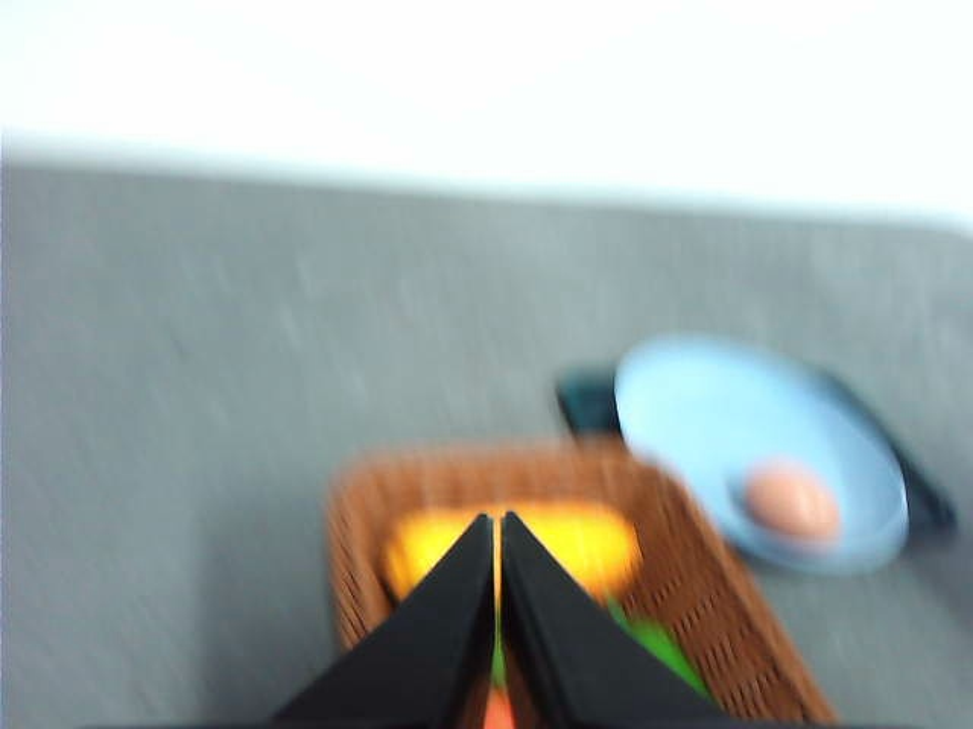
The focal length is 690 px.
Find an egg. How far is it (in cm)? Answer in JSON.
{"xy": [791, 503], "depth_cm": 42.7}
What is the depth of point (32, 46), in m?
0.605
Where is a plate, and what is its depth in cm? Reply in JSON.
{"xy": [715, 418], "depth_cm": 54.0}
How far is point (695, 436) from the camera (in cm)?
51.7
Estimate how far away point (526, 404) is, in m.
0.516
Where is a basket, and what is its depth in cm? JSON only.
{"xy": [700, 609], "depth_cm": 35.1}
